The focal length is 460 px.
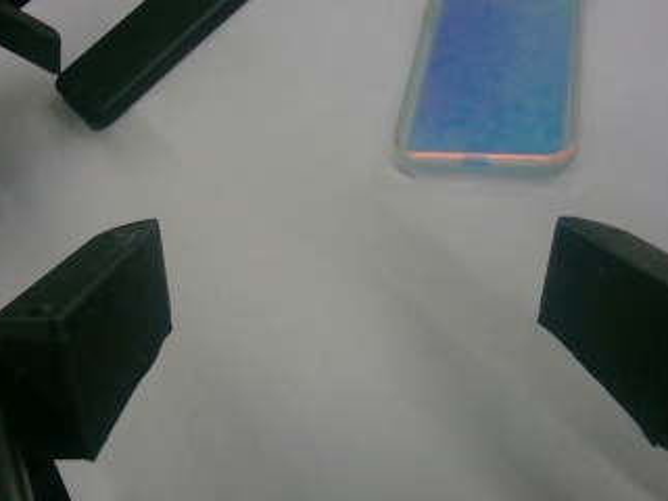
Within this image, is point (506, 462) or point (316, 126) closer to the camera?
point (506, 462)

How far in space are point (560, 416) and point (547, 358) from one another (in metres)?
0.018

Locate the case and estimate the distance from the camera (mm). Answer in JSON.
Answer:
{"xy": [491, 84], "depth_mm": 212}

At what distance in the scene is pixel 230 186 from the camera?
23.2 cm

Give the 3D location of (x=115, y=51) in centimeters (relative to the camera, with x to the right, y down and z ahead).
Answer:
(-15.2, -14.0, 31.2)

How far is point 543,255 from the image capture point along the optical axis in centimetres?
16.8

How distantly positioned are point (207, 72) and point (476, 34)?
162mm

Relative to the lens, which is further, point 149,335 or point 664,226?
point 664,226

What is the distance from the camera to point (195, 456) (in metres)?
0.173

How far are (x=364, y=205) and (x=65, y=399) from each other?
0.153m

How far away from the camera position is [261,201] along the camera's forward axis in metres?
0.222

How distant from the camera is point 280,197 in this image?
219mm

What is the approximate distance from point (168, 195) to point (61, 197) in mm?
83

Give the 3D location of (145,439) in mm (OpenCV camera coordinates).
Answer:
(-77, 77, 183)

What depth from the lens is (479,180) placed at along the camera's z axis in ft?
0.625

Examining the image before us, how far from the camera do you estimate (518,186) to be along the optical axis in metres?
0.184

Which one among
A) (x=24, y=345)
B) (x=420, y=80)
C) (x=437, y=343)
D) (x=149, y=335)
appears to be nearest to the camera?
(x=24, y=345)

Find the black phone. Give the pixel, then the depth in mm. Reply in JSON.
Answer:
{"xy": [142, 53], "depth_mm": 299}

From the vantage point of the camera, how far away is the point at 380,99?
0.752 feet
